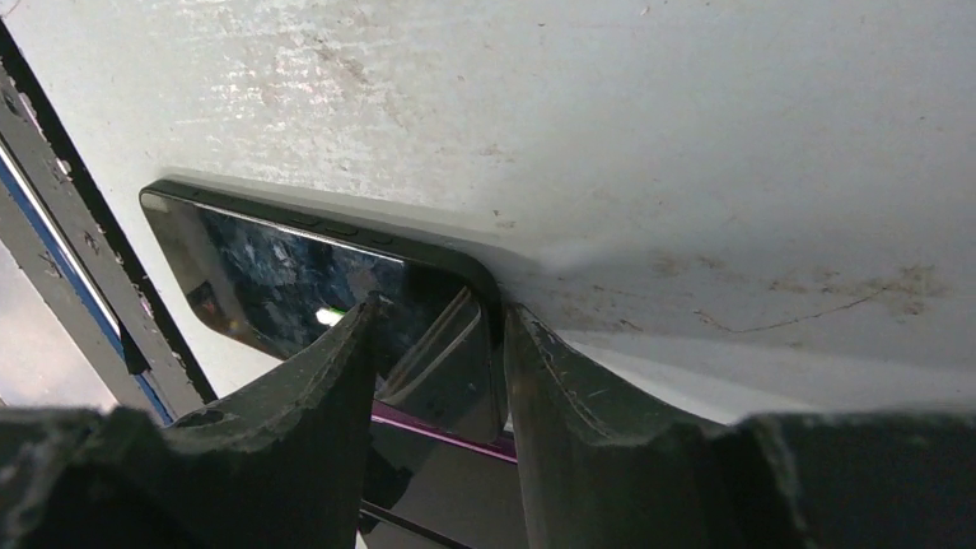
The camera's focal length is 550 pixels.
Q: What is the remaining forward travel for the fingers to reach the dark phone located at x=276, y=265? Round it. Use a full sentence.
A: The dark phone located at x=276, y=265 lies ahead of the gripper tips, along the gripper axis, by 3 cm.
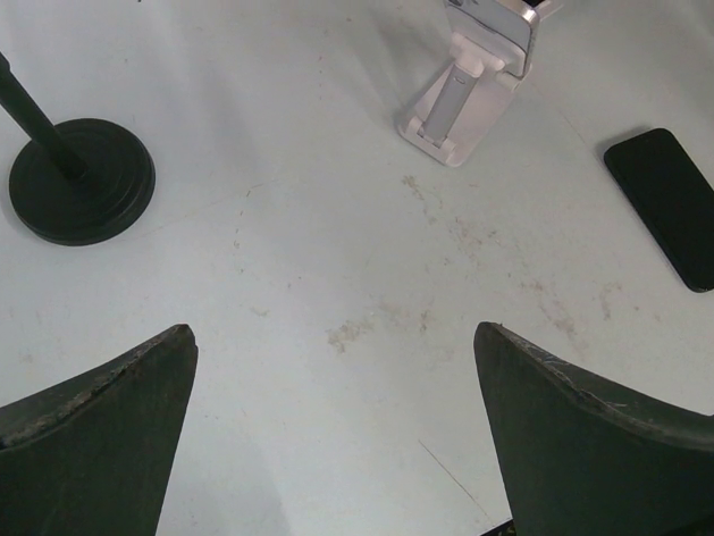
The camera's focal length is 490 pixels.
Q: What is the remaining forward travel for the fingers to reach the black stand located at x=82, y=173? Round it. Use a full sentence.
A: The black stand located at x=82, y=173 lies ahead of the gripper tips, along the gripper axis, by 23 cm.
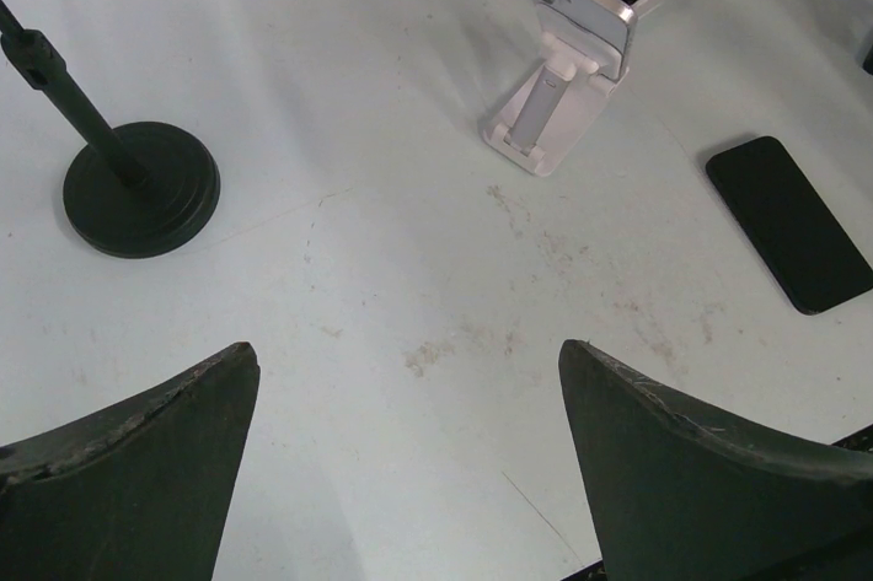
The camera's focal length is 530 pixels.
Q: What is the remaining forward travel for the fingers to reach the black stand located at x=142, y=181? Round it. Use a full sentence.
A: The black stand located at x=142, y=181 lies ahead of the gripper tips, along the gripper axis, by 23 cm.
